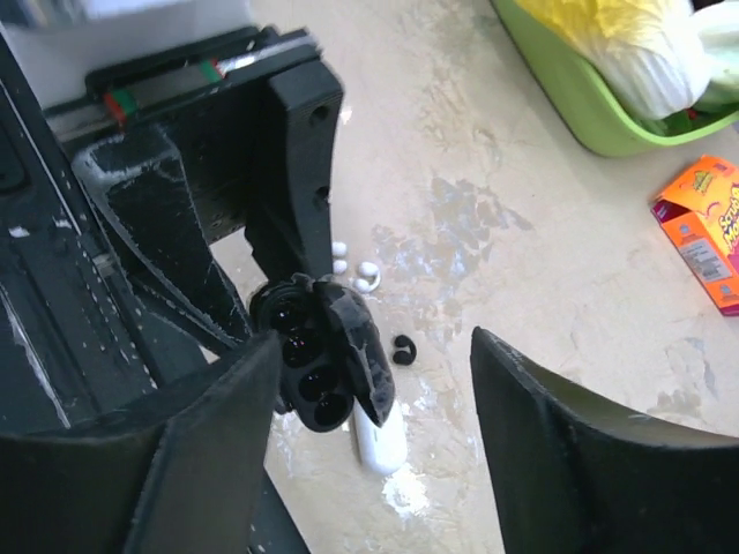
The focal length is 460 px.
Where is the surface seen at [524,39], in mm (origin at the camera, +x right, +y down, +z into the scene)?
(159, -267, 491)

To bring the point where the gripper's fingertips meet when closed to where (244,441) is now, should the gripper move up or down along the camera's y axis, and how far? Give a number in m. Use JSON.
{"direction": "down", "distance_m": 0.019}

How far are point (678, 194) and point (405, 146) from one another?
313 mm

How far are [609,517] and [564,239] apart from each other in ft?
1.492

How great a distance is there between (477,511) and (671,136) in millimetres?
401

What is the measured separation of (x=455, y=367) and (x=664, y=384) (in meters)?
0.241

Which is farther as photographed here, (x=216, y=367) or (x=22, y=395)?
(x=22, y=395)

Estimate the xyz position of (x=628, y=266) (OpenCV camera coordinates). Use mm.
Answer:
(275, -20, 495)

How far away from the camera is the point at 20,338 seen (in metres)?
0.325

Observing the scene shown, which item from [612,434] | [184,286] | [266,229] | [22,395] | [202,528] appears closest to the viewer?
[612,434]

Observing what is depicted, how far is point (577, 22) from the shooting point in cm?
39.0

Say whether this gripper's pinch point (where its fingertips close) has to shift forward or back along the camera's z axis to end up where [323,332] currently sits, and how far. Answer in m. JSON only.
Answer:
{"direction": "forward", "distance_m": 0.026}

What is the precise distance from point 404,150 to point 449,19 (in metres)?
0.178

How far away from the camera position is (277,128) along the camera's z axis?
134 mm

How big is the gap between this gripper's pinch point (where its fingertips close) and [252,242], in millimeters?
79

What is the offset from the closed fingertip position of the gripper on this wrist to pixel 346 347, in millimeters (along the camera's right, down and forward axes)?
(-10, 6, 20)

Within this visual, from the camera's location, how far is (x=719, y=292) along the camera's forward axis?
0.504m

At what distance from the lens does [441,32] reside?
0.493m

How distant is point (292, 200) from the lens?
151 millimetres

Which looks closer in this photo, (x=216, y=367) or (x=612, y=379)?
(x=216, y=367)

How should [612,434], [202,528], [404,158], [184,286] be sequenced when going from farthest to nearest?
1. [404,158]
2. [184,286]
3. [202,528]
4. [612,434]

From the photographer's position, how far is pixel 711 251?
48.7 cm

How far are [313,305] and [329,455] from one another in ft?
0.797

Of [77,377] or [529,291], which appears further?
[529,291]

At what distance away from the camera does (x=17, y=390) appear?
1.042 feet

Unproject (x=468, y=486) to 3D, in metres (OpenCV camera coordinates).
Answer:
(0.079, 0.178, 0.398)

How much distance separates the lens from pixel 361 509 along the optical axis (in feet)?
1.216
